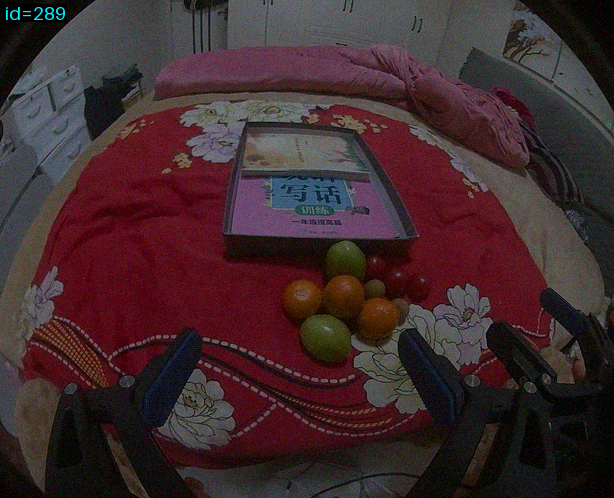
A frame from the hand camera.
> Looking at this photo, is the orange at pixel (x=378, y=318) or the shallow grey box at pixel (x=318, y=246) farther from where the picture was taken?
the shallow grey box
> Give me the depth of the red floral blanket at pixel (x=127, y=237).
25.1 centimetres
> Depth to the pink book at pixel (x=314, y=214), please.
30.4 centimetres
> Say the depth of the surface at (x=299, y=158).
36.8 centimetres
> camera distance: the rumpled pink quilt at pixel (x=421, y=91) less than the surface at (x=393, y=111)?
yep
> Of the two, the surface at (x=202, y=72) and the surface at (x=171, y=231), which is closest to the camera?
the surface at (x=171, y=231)
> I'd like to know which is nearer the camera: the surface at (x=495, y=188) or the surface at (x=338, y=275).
the surface at (x=338, y=275)
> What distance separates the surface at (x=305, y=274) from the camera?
25.5 centimetres
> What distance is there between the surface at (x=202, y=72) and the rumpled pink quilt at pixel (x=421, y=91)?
73.8 centimetres
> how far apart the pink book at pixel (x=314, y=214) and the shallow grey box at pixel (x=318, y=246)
6.9 centimetres
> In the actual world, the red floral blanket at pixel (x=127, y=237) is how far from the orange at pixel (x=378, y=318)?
31.7 centimetres
